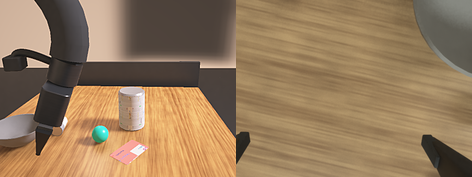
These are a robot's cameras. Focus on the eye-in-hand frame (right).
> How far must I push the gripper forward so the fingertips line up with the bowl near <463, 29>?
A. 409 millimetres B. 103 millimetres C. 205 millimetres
B
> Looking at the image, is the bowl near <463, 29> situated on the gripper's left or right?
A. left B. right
B
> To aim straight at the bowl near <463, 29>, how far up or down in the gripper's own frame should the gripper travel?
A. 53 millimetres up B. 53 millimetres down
A
